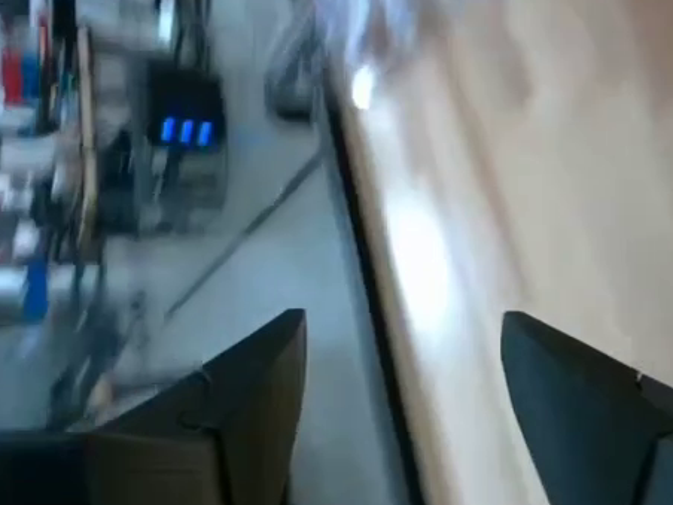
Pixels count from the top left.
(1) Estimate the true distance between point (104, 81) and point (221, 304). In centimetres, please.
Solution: 174.4 cm
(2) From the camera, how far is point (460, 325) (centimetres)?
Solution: I'd estimate 32.6 cm.
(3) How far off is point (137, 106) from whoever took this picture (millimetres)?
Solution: Depth: 3379 mm.
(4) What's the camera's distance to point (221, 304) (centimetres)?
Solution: The depth is 353.2 cm.
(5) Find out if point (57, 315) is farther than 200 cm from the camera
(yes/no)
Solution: yes
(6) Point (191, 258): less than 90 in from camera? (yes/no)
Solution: no
